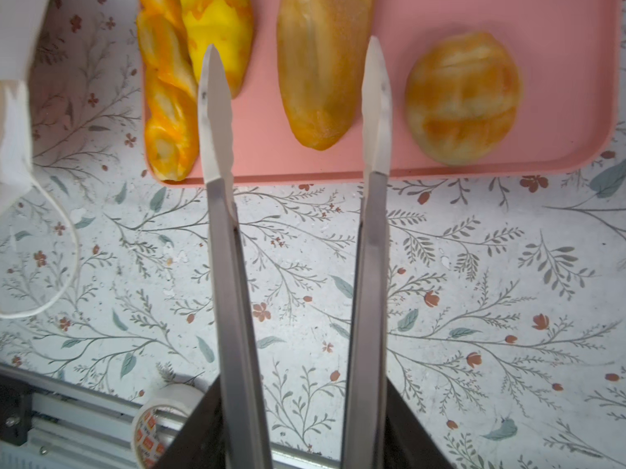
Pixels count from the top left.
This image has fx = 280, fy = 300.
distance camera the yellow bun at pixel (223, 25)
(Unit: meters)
0.217 metres from the camera.
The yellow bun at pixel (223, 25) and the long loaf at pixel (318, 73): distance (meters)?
approx 0.096 metres
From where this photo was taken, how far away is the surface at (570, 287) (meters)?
Approximately 0.219 metres.
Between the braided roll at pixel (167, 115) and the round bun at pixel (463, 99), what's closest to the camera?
The round bun is closest.
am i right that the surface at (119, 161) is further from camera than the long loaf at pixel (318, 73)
yep
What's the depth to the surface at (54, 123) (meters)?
Looks like 0.299 metres.
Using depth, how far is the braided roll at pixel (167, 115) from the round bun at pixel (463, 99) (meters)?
That's roughly 0.233 metres.
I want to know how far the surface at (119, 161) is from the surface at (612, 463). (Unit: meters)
About 0.501 metres apart.
